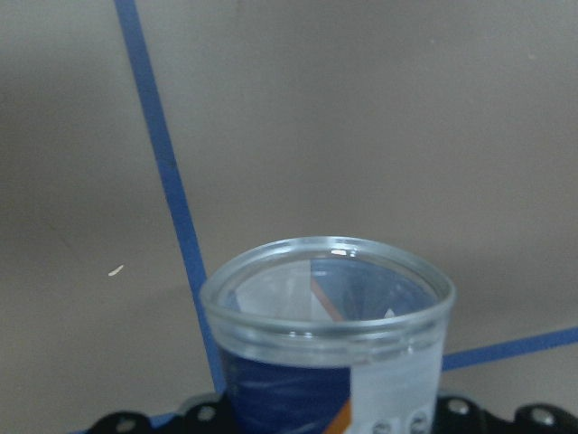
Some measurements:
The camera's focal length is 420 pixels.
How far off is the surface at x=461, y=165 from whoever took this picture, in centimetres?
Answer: ~22.3 cm.
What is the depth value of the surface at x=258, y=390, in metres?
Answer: ~0.119 m.
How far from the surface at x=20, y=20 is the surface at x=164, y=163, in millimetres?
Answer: ~97 mm.
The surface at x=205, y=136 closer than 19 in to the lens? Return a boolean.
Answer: True
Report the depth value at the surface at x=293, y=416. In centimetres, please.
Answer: ~11.3 cm.
